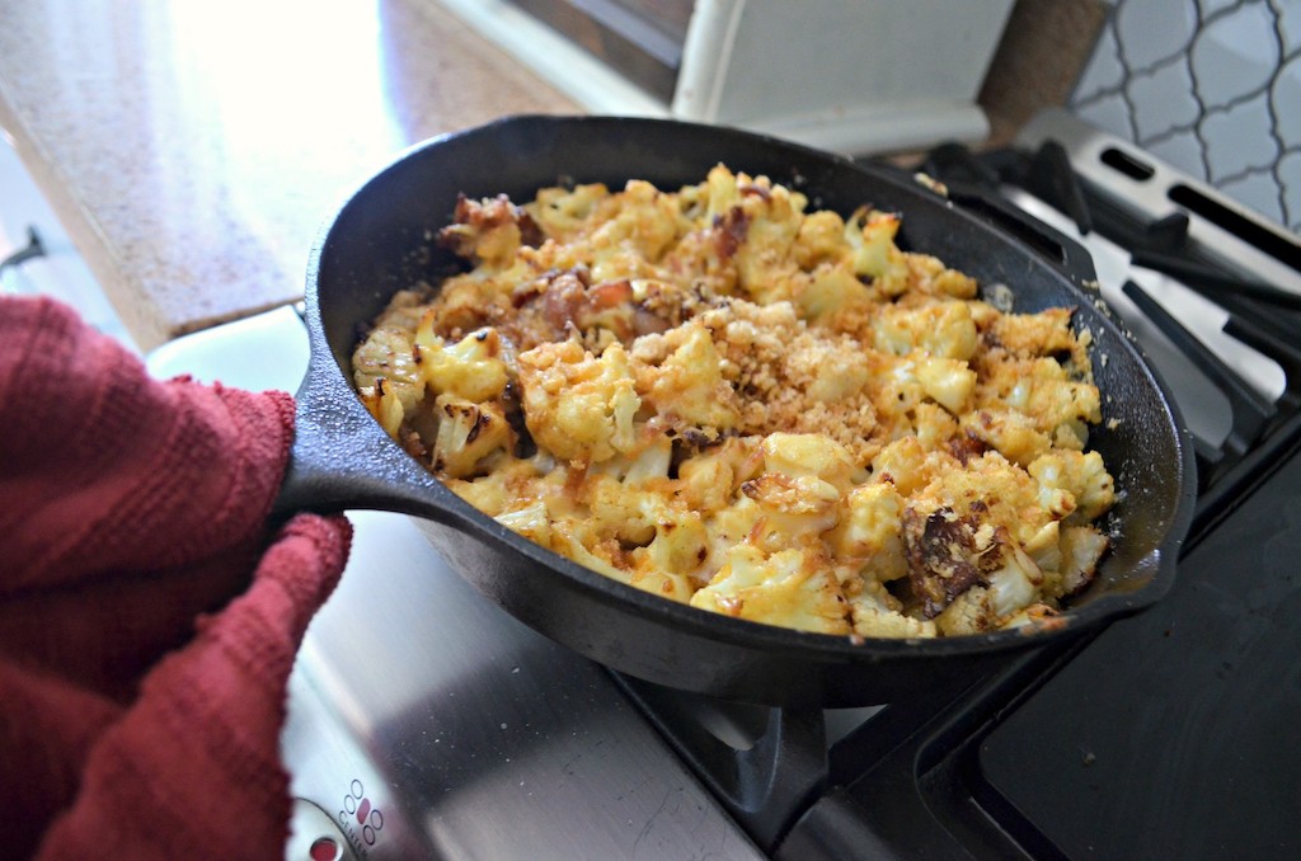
[request] Distance from the pan rim at 747,627 to the cauliflower floret at 776,591?
[reply] 4.8 cm.
[request] Tell me the distance from the camera to the cauliflower floret at 776,591.
[reply] 34.6 cm.
[request] The length of the pan rim is what?
[reply] 22.7 cm.
[request] At what distance from the camera does the pan rim appear?
[reply] 30.0 cm.
